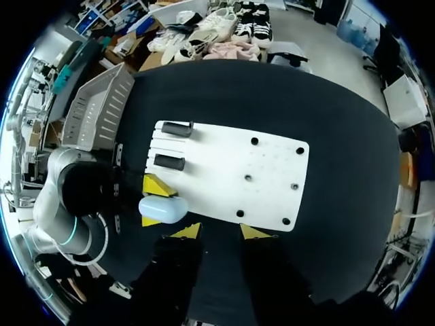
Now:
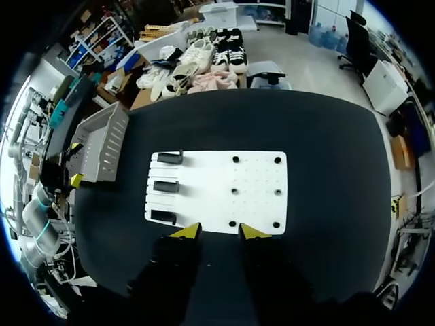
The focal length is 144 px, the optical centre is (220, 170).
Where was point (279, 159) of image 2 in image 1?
[301, 150]
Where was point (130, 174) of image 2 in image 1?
[129, 142]
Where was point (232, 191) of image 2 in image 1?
[245, 177]
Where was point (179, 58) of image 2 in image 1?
[197, 24]
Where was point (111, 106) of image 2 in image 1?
[116, 67]
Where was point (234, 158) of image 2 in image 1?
[253, 140]
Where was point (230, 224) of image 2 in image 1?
[238, 214]
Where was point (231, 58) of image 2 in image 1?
[255, 31]
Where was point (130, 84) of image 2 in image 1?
[141, 47]
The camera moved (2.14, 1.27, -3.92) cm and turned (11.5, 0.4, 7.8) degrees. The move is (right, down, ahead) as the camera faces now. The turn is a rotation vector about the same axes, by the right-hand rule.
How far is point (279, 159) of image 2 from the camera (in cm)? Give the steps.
Same point in image 1: (301, 150)
Lens distortion: too large to triangulate
Depth by eye ≈ 25.5 cm
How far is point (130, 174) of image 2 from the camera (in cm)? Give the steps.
Same point in image 1: (129, 142)
Lens distortion: too large to triangulate
Depth by eye ≈ 33.1 cm
